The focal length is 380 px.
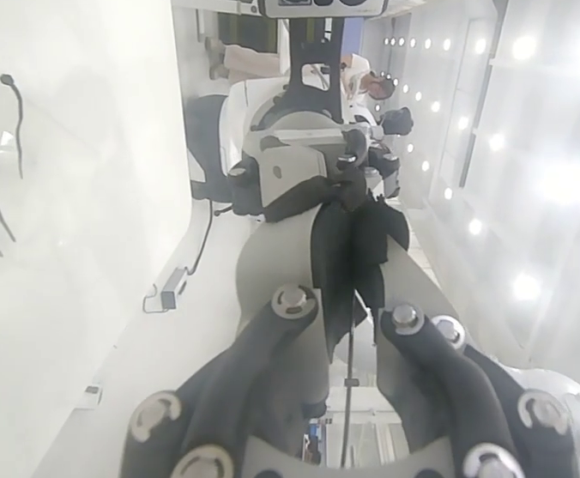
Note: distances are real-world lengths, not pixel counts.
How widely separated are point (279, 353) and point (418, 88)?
7577mm

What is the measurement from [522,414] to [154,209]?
0.506 meters

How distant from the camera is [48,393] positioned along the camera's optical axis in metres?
0.355

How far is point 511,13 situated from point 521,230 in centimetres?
322.0

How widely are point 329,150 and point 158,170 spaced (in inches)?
15.45

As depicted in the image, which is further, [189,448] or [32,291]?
[32,291]

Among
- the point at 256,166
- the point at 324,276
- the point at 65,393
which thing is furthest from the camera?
the point at 65,393

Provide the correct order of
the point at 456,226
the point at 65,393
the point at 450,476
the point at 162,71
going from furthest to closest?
the point at 456,226 > the point at 162,71 > the point at 65,393 > the point at 450,476

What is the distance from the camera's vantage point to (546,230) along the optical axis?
4506 millimetres

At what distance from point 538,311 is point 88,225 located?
18.470 ft

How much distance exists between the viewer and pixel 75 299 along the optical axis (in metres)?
0.380

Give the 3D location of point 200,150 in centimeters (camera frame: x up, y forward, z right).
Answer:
(54.0, 240.4, -50.3)

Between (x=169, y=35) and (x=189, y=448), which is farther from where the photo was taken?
(x=169, y=35)

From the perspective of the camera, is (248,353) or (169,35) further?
(169,35)

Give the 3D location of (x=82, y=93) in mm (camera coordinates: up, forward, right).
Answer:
(128, 364, -173)

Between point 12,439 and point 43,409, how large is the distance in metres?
0.030

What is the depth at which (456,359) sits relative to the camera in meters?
0.077

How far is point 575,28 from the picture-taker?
160.62 inches

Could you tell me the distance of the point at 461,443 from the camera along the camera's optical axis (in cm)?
6.2

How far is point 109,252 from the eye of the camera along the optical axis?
0.428 meters

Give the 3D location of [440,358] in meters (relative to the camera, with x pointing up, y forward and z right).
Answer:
(-0.025, 0.077, 0.032)

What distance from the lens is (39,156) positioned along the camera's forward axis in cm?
32.2

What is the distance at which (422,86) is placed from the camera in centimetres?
663.1
